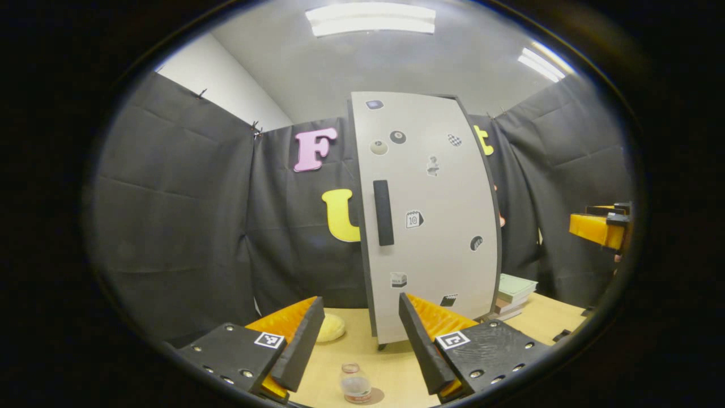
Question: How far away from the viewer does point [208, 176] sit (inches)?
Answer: 29.3 in or so.

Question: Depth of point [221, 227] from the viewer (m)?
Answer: Depth: 0.791 m.

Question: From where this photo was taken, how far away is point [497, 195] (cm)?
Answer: 104.3 cm, roughly.

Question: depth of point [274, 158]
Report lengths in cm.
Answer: It's 110.9 cm away.

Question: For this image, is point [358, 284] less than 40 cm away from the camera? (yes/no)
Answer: No

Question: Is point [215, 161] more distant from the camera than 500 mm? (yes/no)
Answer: Yes

